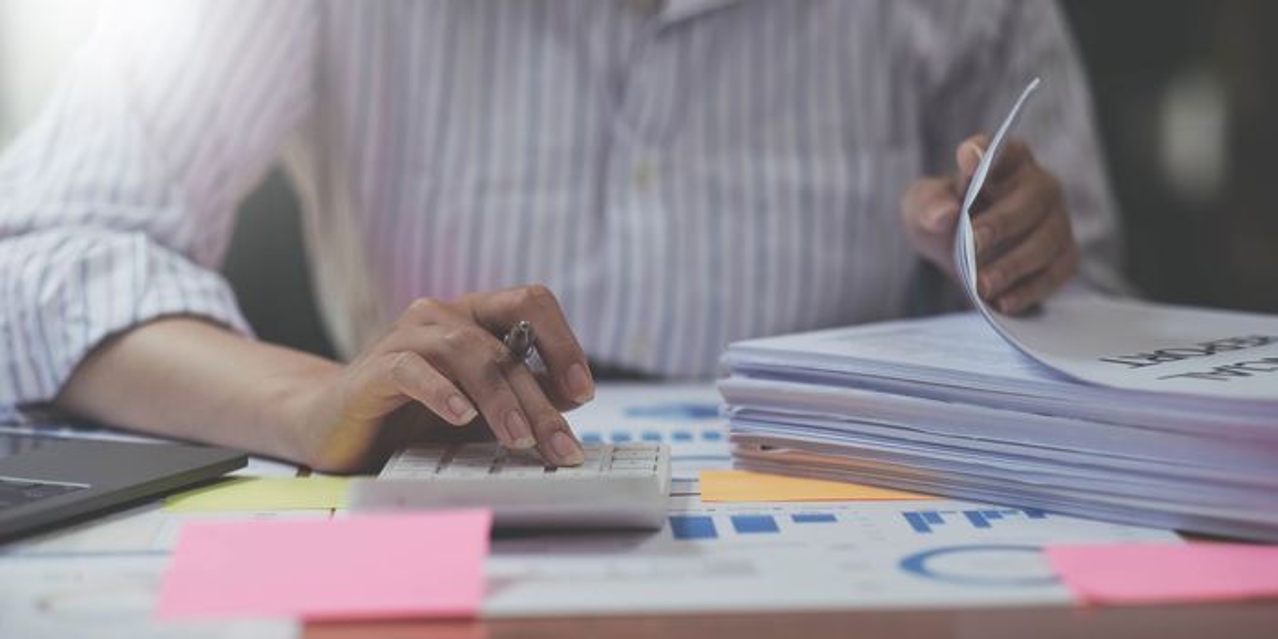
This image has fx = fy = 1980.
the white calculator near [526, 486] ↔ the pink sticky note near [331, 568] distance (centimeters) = 6.8
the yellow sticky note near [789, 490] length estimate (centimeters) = 7.2
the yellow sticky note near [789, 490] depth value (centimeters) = 61.1
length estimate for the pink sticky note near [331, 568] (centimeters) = 8.2
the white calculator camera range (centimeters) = 55.6
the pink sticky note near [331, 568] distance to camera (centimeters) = 51.0
